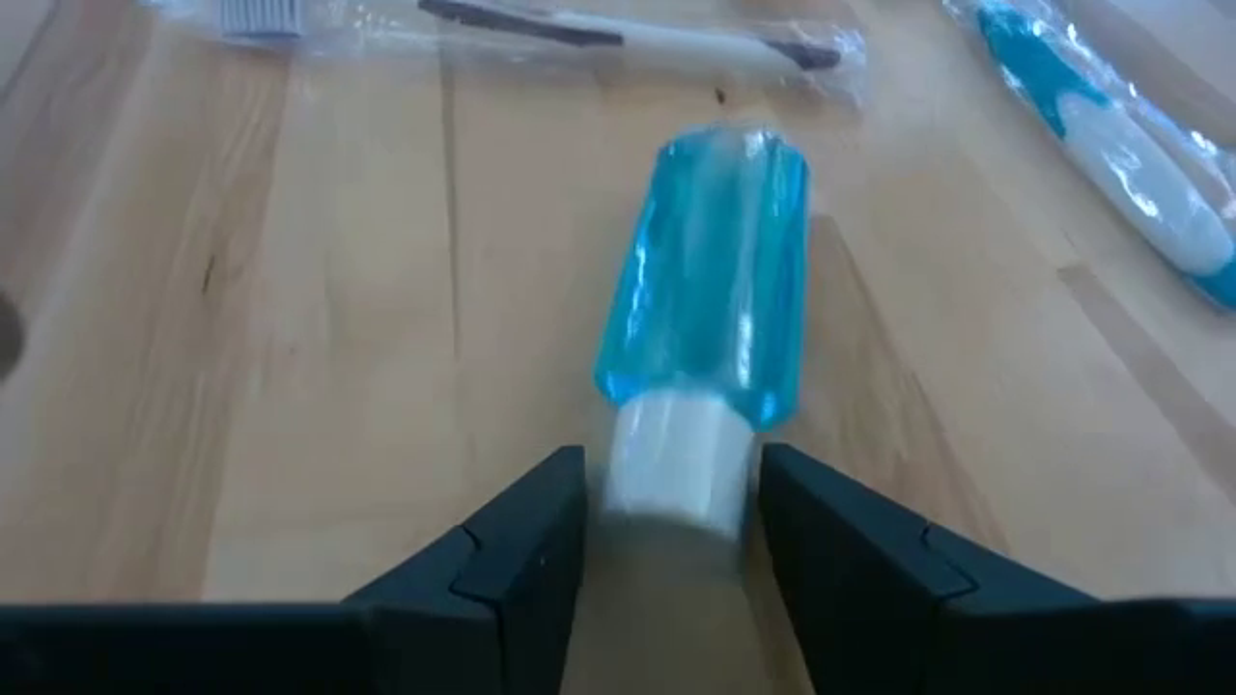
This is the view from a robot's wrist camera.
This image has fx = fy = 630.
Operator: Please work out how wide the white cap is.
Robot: The white cap is approximately 0.8 inches in width.
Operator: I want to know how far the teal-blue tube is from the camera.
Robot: The distance from the camera to the teal-blue tube comes out to 4.3 inches.
